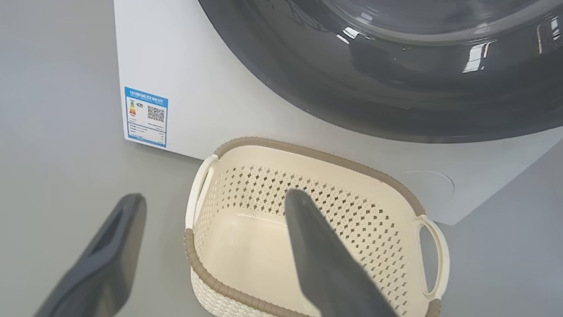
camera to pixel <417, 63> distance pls 37.8 cm.
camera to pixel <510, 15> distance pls 36.5 cm.
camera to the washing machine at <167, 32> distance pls 39.3 cm.
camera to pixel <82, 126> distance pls 56.5 cm.
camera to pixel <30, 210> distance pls 45.0 cm.
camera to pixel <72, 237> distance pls 44.6 cm.
